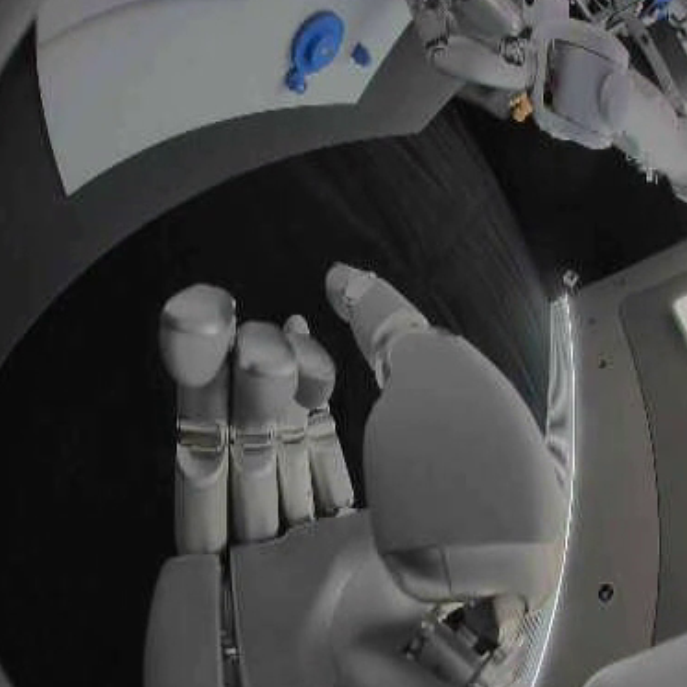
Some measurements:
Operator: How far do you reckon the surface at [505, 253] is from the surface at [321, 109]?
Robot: 1.852 m.
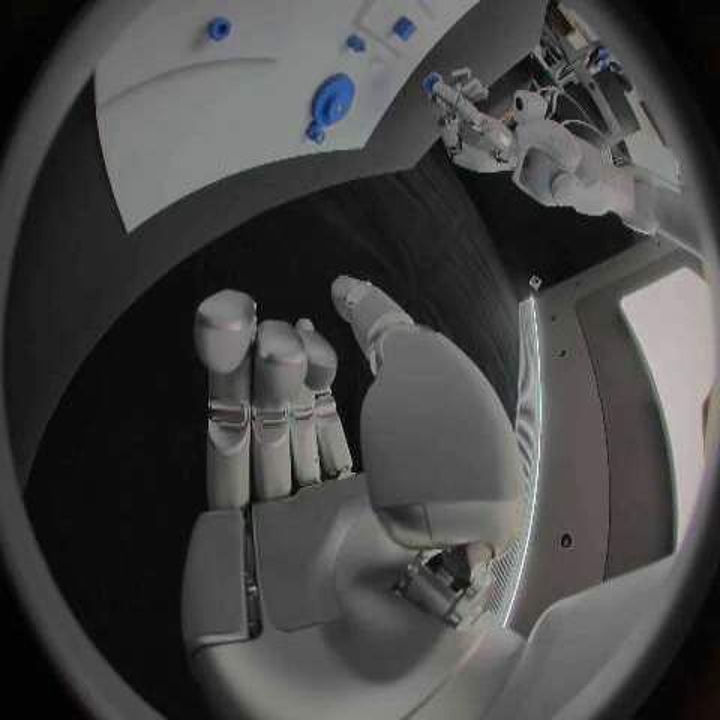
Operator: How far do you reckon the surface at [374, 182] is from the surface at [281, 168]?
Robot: 0.965 m.
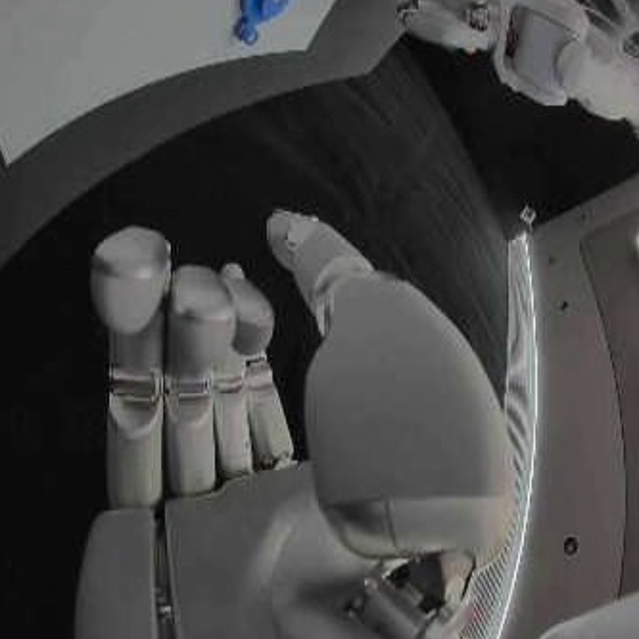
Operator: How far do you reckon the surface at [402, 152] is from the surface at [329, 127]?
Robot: 0.525 m.
